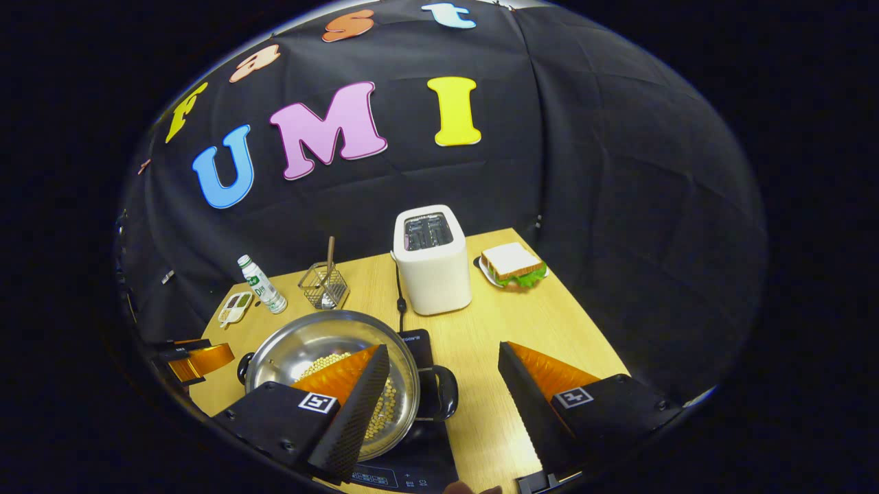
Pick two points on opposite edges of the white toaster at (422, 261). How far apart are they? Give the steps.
True size ≈ 11.4 cm
Edge pixels: (398, 266), (466, 253)
Size in pixels = sqrt((466 - 398)^2 + (266 - 253)^2) = 69 px
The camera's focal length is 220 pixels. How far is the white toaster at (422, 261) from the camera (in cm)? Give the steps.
Depth = focal length * true size / size in pixels = 220 * 11.4 / 69 = 36.3 cm
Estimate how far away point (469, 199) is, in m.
0.823
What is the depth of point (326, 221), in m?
0.739
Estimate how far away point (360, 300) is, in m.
0.523
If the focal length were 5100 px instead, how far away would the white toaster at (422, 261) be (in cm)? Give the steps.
Depth = focal length * true size / size in pixels = 5100 * 11.4 / 69 = 842.6 cm
